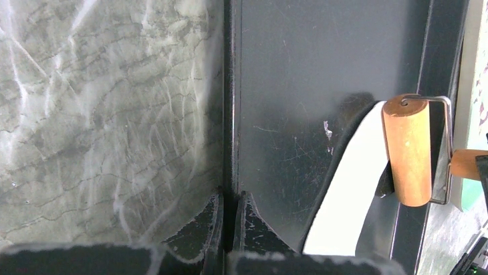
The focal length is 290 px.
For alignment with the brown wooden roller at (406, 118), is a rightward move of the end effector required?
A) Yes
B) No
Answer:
A)
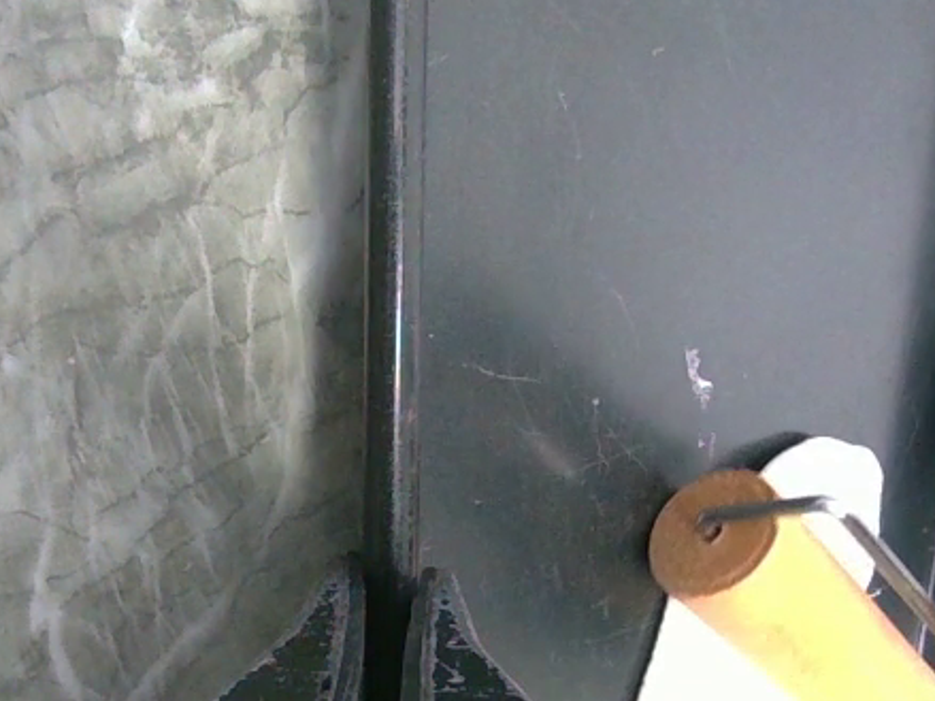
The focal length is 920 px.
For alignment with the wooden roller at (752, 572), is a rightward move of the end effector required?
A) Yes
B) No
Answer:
A)
